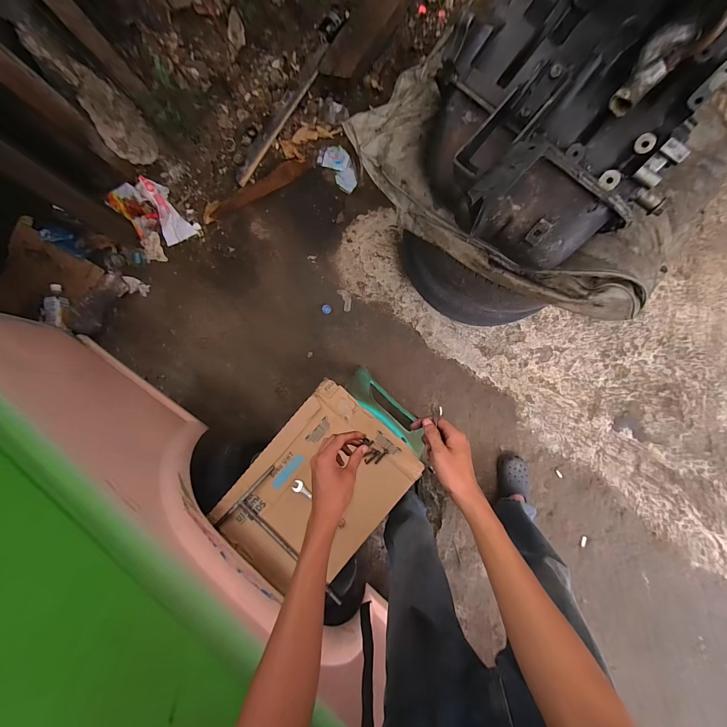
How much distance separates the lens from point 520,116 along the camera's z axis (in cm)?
44.0

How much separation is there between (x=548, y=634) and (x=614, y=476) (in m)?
1.031

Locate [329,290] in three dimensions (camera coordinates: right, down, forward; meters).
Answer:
(-0.126, -0.270, 1.160)

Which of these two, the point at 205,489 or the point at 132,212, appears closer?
the point at 205,489

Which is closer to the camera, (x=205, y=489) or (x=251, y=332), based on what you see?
(x=205, y=489)

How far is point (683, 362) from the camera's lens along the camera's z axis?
1109 millimetres

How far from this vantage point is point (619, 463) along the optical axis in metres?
1.107

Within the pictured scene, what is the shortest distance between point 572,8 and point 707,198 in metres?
0.436

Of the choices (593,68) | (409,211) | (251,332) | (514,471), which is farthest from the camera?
(251,332)

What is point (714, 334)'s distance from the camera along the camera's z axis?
111.1cm

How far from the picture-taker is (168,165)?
3.631 ft

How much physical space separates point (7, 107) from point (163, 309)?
0.627 meters

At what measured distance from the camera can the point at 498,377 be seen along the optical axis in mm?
1134

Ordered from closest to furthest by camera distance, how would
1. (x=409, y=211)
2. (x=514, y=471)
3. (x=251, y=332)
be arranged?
(x=409, y=211) → (x=514, y=471) → (x=251, y=332)

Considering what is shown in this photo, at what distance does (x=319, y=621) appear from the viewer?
383 millimetres

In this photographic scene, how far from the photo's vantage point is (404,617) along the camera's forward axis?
0.533m

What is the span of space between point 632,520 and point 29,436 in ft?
5.291

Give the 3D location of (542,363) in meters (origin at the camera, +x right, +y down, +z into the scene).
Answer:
(0.653, 0.001, 1.145)

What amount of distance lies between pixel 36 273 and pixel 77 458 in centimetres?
101.0

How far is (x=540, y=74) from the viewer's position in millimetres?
420

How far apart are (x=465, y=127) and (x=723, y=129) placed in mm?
498

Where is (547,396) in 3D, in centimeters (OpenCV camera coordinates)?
(66.3, 11.8, 113.4)

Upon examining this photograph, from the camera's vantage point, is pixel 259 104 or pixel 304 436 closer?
pixel 304 436
